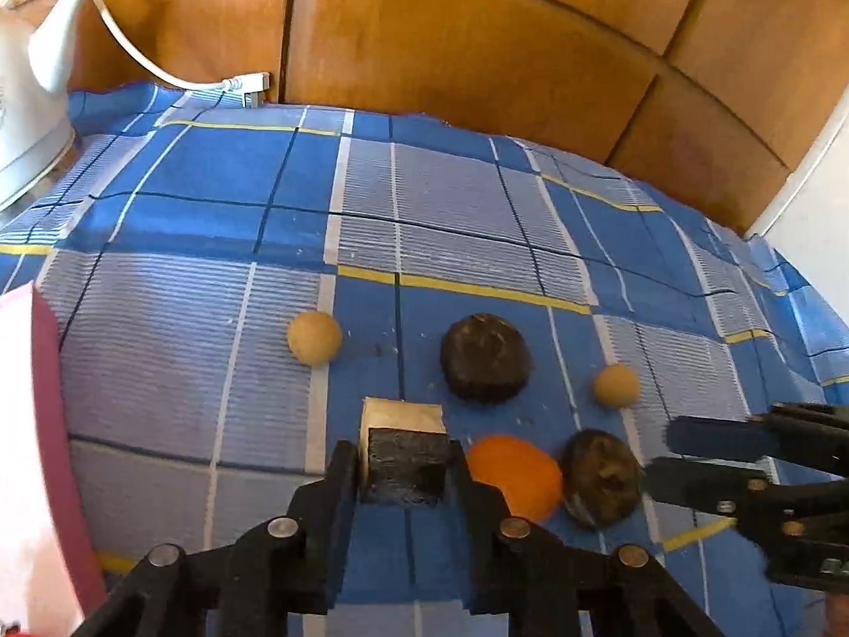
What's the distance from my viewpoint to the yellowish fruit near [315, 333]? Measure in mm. 163 mm from the camera.
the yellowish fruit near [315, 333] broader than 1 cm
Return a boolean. True
